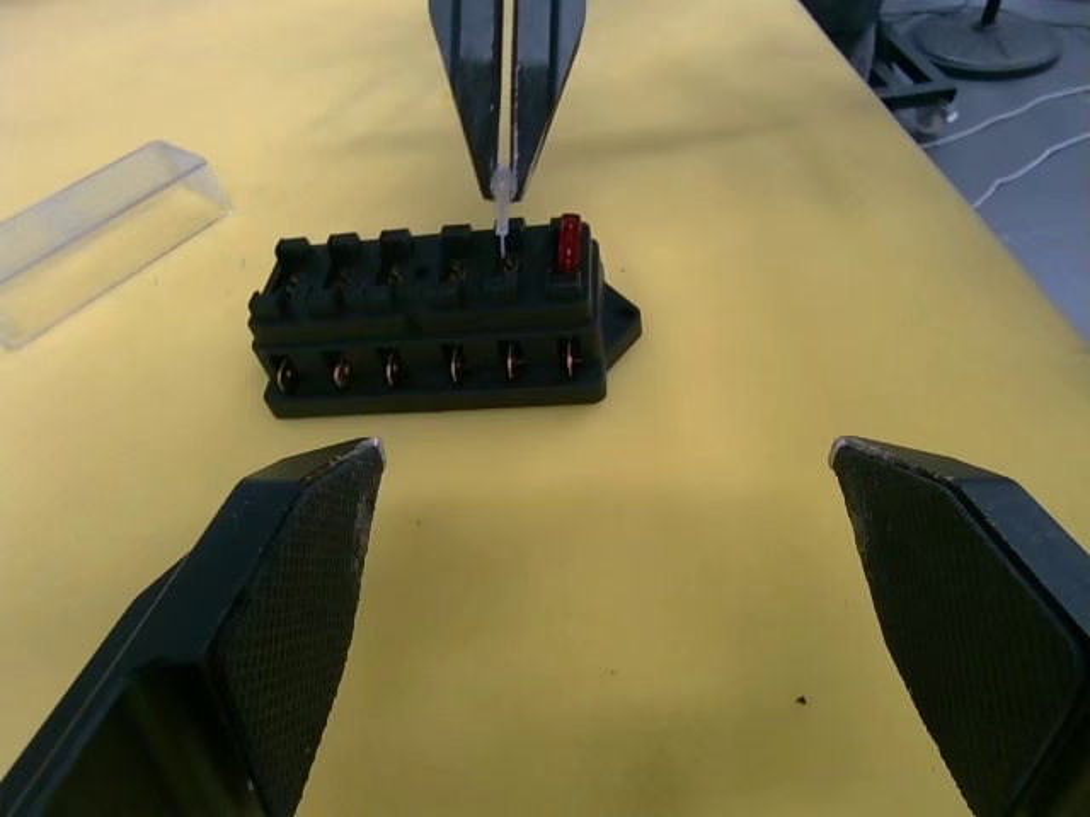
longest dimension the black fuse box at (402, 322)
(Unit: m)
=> Approx. 0.098 metres.
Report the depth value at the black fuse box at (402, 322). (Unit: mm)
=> Approx. 161 millimetres.
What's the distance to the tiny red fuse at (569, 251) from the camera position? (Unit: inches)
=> Approx. 6.3 inches.
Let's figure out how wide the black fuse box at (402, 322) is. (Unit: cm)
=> Approx. 4.5 centimetres.
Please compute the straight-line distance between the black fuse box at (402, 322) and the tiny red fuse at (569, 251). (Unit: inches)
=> Approx. 1.7 inches.
